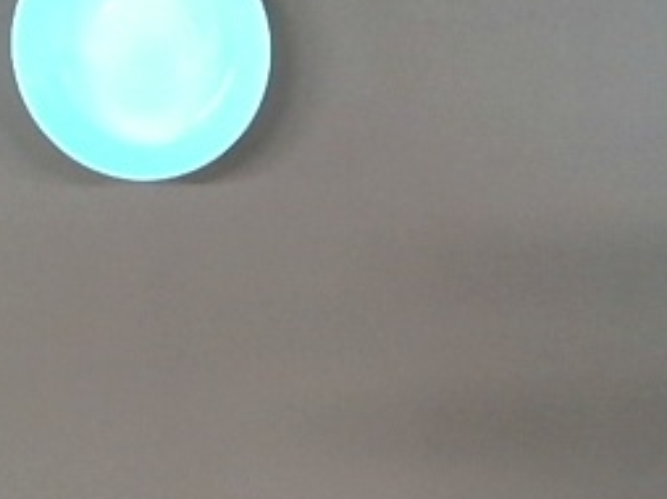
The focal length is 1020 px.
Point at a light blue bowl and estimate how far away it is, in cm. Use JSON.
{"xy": [140, 40], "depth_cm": 50.8}
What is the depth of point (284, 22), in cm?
51.4
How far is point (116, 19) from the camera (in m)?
0.504
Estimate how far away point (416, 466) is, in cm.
57.9
